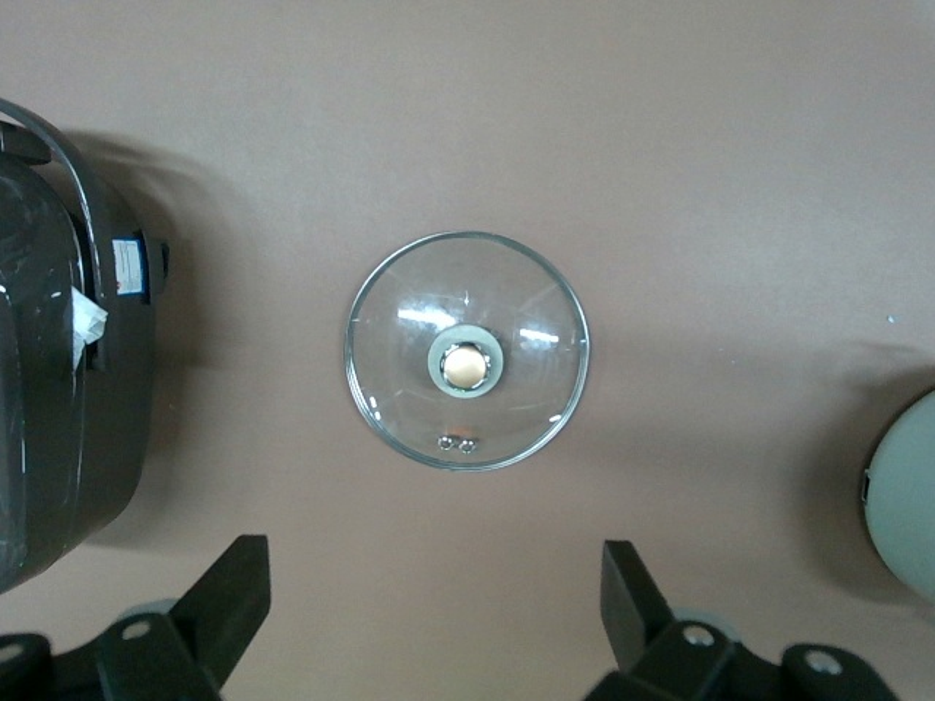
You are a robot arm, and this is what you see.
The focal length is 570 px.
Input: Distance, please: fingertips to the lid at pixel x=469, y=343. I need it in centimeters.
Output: 35.5
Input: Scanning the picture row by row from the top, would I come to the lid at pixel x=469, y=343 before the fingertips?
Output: yes
